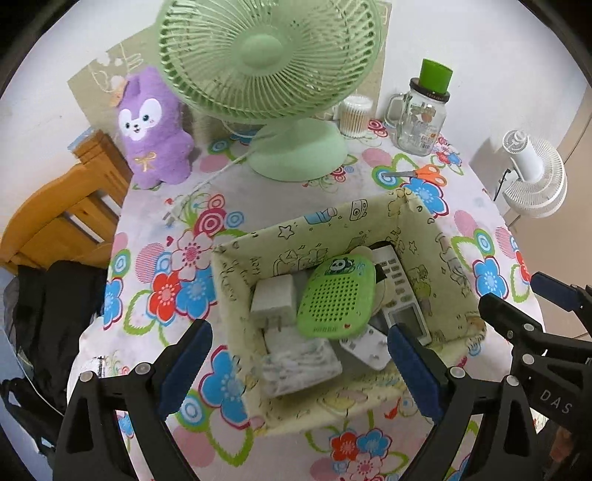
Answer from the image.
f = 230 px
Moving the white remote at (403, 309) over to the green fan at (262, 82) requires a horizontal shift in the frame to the left.
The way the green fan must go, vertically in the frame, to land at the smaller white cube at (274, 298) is down.
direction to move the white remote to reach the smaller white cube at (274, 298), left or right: left
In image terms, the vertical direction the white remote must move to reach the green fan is up.
